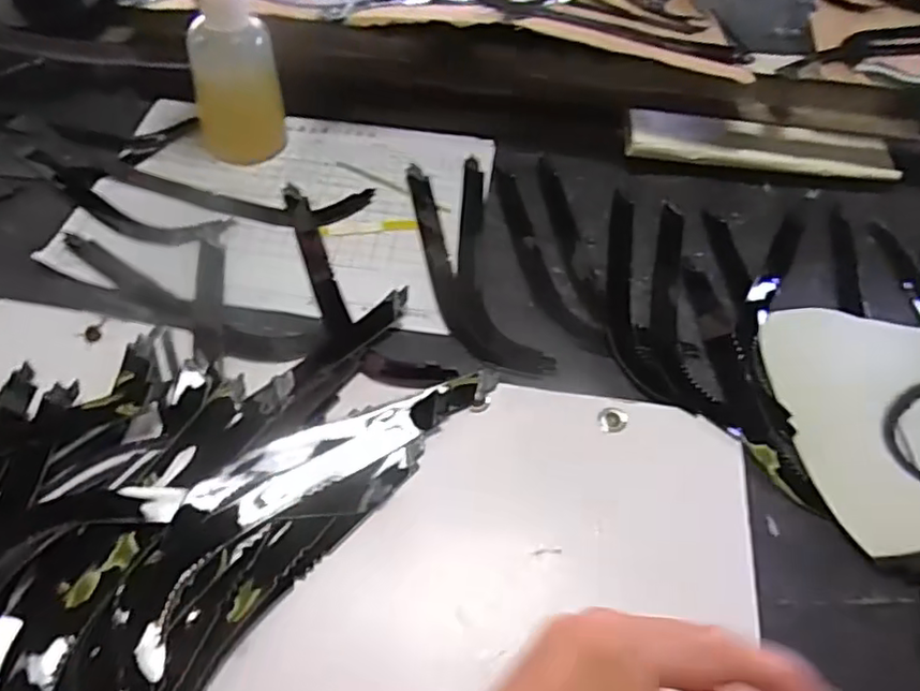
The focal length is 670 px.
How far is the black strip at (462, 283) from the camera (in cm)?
46.4
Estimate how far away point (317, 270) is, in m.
0.463
